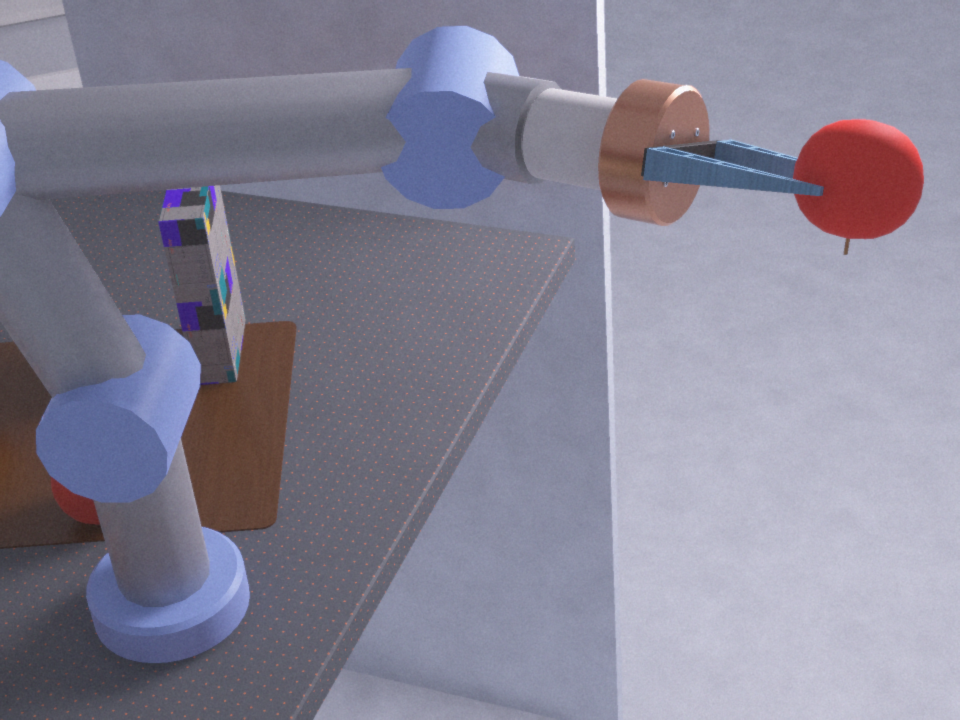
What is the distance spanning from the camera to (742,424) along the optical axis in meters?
2.52

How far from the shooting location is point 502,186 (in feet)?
5.27

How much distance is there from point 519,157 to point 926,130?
2420 mm

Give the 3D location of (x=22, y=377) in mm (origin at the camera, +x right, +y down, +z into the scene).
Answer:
(-403, 15, 1411)

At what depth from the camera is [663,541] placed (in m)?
2.32

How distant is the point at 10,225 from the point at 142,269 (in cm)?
59.8

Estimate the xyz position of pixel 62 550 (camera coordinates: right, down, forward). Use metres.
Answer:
(-0.320, 0.146, 1.227)

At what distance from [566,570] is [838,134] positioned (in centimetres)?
108.6

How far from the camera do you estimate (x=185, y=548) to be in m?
1.10

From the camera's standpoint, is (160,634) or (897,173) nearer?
(897,173)

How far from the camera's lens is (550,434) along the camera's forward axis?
178.1 cm

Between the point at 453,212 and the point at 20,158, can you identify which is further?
the point at 453,212

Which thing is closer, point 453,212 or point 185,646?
point 185,646

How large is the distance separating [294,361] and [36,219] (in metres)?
0.47

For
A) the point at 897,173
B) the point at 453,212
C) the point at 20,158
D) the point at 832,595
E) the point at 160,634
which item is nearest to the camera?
the point at 897,173

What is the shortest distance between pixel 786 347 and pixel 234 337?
4.839ft

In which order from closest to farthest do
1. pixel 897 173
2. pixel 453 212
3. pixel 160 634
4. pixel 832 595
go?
pixel 897 173 → pixel 160 634 → pixel 453 212 → pixel 832 595

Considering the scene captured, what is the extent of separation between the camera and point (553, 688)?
203.3cm

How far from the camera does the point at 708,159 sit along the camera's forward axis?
91.0cm

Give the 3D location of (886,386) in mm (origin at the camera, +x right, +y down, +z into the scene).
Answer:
(652, 43, 2571)

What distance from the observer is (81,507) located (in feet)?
3.97

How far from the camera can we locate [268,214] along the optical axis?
1.61 m

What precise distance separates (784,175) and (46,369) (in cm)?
47.1
